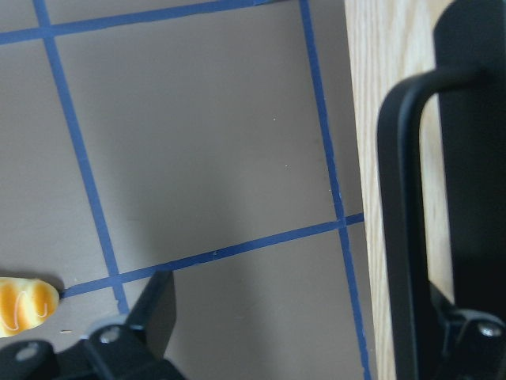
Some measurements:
need the TCP aimed at the black handle at pixel column 403, row 237, camera frame up or down? For pointing at the black handle at pixel column 403, row 237, the required shift in the wrist image is up.
which way to nudge the arm for the black handle at pixel column 403, row 237, left or right To line up with the black handle at pixel column 403, row 237, the gripper must shift right.
